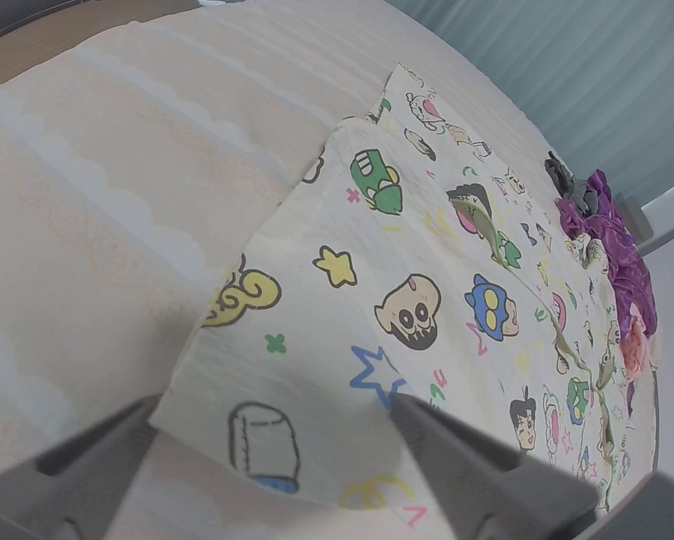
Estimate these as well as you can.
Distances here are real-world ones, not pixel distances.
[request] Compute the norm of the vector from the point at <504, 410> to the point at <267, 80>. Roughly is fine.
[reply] roughly 287 mm
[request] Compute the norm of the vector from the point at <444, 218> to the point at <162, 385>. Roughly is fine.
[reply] roughly 195 mm
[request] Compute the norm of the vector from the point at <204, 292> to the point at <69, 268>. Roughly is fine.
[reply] roughly 54 mm
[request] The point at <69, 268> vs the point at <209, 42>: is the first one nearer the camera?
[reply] yes
